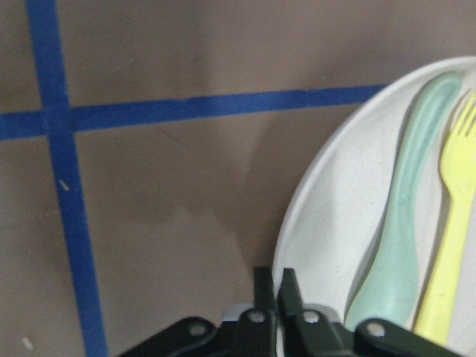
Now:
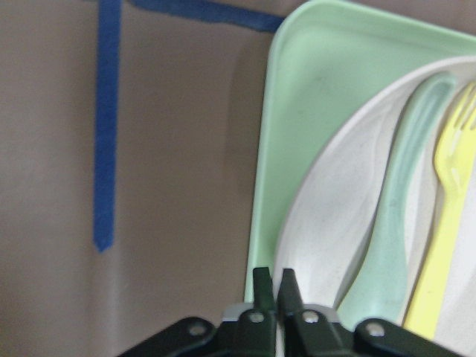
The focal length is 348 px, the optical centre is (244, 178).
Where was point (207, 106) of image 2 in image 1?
out of view
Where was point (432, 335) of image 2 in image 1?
out of view
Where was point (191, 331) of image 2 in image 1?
on the gripper
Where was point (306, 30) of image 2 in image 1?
out of view
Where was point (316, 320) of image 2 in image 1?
on the gripper
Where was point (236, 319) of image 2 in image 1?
on the gripper
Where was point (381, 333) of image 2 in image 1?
on the gripper
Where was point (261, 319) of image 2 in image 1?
on the gripper
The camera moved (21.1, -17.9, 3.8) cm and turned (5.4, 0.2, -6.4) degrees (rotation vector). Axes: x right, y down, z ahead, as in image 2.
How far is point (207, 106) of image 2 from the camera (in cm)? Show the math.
In image 1: out of view, so can't triangulate
Depth by eye ≈ 19.5 cm
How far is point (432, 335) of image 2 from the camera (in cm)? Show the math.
In image 1: out of view, so can't triangulate
Depth by eye ≈ 23.9 cm
